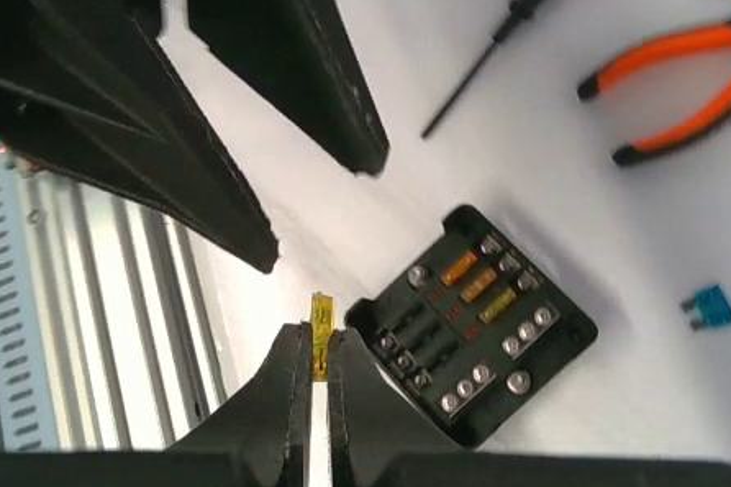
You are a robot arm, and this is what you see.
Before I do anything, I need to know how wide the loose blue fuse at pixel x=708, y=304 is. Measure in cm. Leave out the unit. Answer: 1.9
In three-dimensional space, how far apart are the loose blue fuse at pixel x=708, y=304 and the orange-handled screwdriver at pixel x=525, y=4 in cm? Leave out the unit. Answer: 17.5
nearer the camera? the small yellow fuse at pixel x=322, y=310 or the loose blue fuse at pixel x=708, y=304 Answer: small yellow fuse
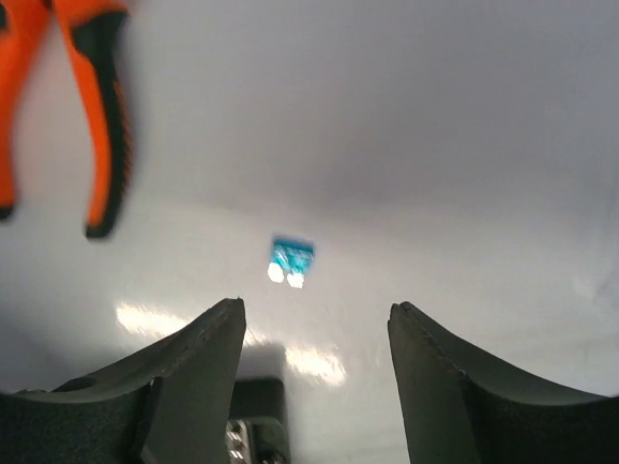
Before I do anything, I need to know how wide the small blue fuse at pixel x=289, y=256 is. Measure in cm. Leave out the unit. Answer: 1.9
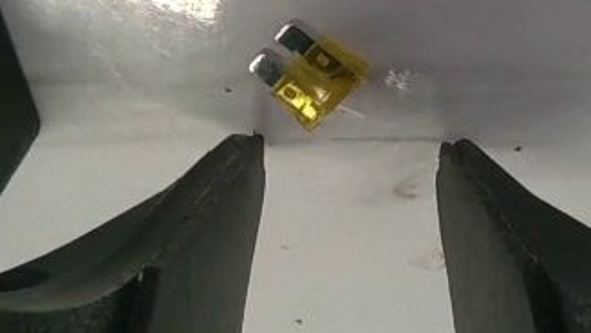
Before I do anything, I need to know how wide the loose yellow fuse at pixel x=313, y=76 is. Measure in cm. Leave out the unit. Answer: 1.9
